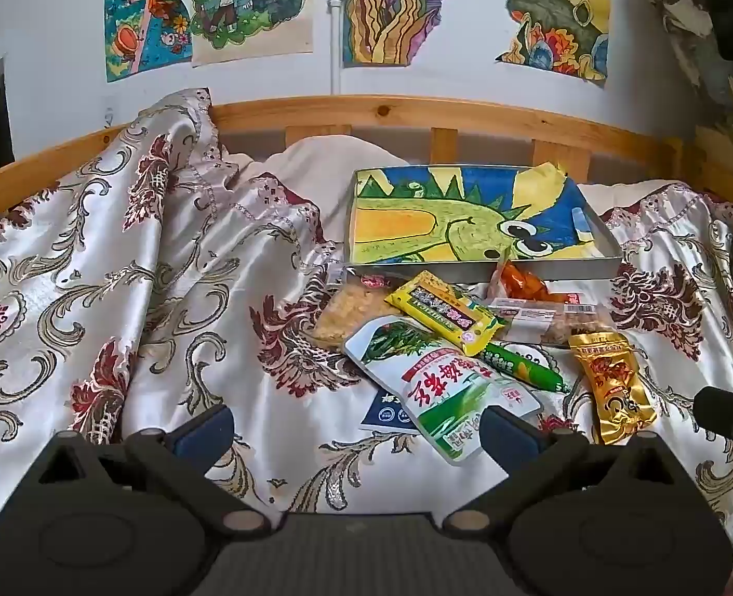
Q: Measured from the camera, is the surface at (x=575, y=468) farther than the surface at (x=260, y=204)? Return a boolean.
A: false
Q: What's the range from the camera to the surface at (x=495, y=309)? Reply in plain English.
A: From the viewpoint of this photo, the surface at (x=495, y=309) is 14.1 in away.
Q: the surface at (x=381, y=224) further than 13 in from cam
Return a boolean.
A: true
Q: what depth is the surface at (x=405, y=386) at
Reply in plain English.
A: The depth at the surface at (x=405, y=386) is 10.9 in.
Q: The surface at (x=497, y=173) closer than 12 in to the lens? Return a boolean.
A: false
Q: What's the depth to the surface at (x=374, y=426)? Reply in plain English.
A: The estimated depth of the surface at (x=374, y=426) from the camera is 10.4 in.
